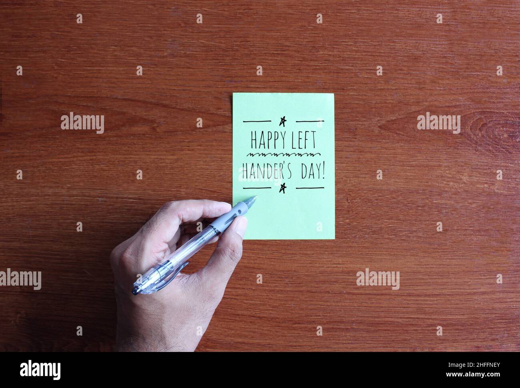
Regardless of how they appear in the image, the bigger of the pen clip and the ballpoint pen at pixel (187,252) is the ballpoint pen.
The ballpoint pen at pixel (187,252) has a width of 1.1 centimetres.
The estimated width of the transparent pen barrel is 1.2 centimetres.
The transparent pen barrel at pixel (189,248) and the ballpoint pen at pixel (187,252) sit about 0.4 centimetres from each other.
